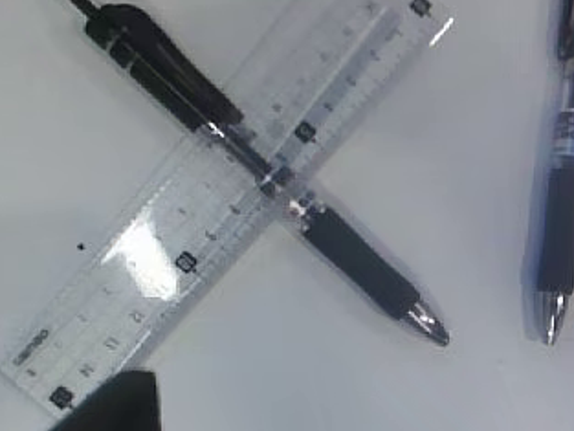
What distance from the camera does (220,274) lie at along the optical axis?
265 mm

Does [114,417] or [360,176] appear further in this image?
[360,176]

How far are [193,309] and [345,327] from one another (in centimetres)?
4.5

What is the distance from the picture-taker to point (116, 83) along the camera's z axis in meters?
0.27

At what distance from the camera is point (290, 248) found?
268 mm

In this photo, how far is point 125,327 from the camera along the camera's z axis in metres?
0.26

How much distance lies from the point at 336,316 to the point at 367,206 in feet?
0.11

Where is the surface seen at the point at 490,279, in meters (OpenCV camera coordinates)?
(0.063, 0.020, 0.274)

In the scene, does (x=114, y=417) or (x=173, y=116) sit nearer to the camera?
(x=114, y=417)

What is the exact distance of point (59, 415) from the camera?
0.26m

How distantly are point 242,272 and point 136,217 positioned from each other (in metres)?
0.03

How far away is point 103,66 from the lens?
267 mm

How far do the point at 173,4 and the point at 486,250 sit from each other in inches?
4.73

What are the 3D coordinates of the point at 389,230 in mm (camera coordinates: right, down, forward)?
(31, 4, 272)

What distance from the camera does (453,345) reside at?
271mm

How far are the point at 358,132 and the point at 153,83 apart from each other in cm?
6.2

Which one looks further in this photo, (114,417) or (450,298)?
(450,298)

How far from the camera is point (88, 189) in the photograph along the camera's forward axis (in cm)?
26.4

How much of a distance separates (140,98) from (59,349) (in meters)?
0.07

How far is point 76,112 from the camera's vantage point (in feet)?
0.87

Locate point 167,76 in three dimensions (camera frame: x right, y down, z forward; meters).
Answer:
(-0.034, -0.040, 0.262)
